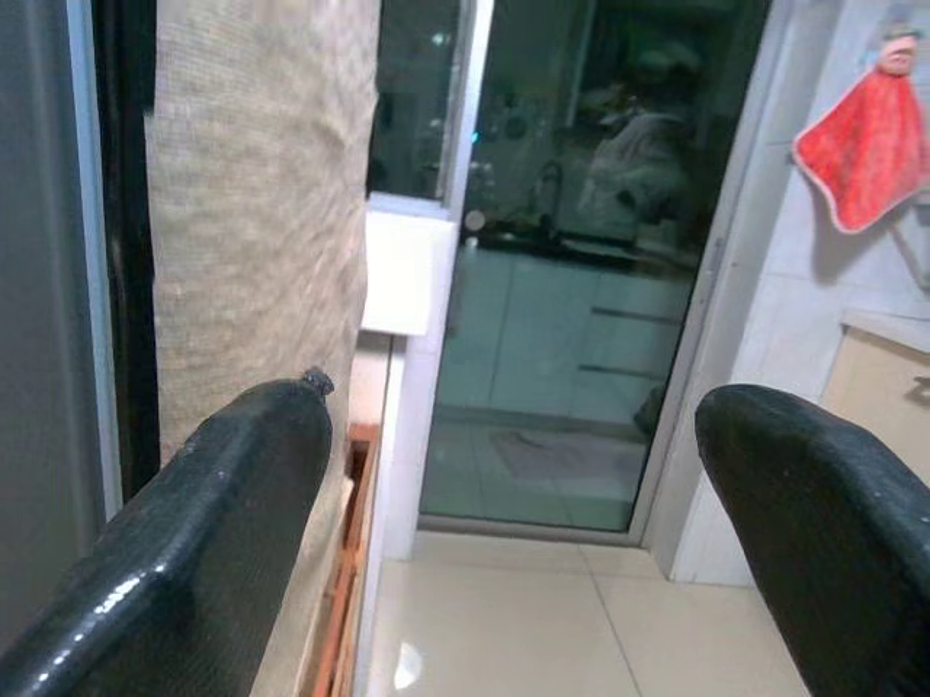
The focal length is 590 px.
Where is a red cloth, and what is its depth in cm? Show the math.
Location: (863, 153)
Endpoints: (837, 105), (904, 198)
Apparent size = sqrt((904 - 837)**2 + (198 - 105)**2) = 115 px
Physical size ~ 19.1 cm
Distance from the camera = focal length * physical size / apparent size = 590 * 19.1 / 115 = 98.0 cm
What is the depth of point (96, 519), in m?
0.173
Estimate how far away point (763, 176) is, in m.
1.071
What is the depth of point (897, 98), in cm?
94.3
